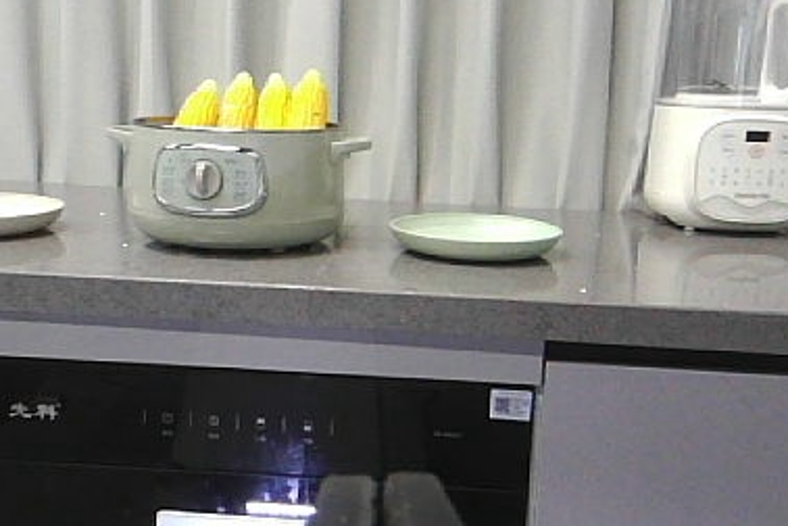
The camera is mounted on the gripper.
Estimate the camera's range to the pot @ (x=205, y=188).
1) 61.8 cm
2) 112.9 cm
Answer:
2
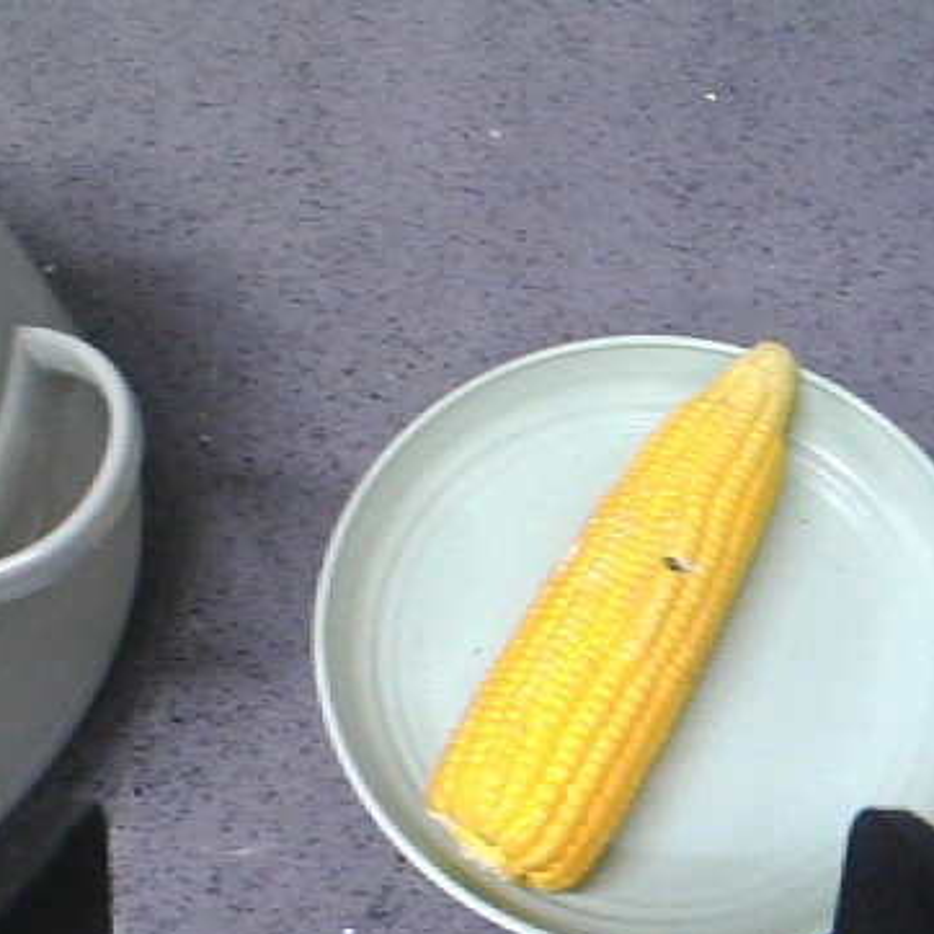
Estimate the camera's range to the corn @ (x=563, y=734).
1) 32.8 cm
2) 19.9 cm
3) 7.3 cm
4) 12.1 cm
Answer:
1
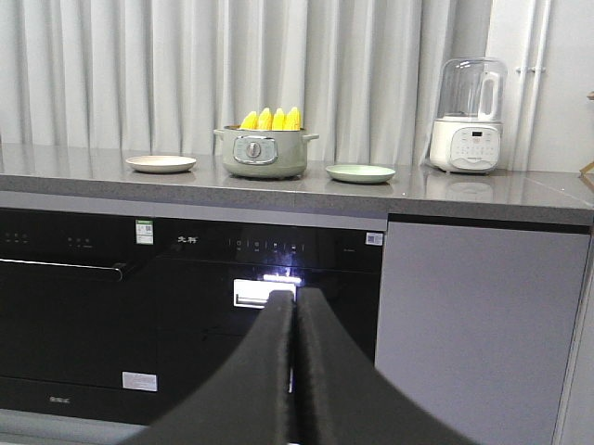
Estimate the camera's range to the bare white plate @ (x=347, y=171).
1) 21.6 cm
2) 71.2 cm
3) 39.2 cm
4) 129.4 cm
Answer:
4
